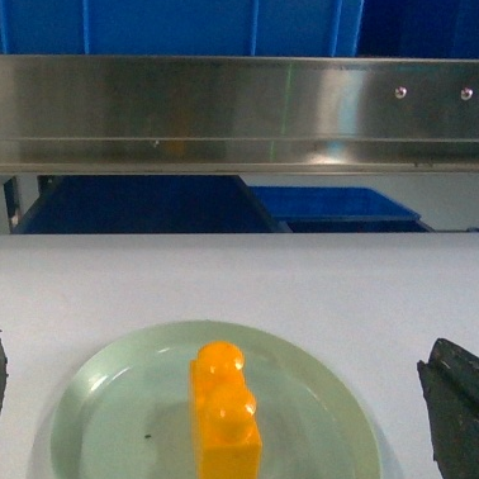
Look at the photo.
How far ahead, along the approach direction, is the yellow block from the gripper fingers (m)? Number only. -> 0.104
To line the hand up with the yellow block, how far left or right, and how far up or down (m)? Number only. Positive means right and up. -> 0.023, -0.132
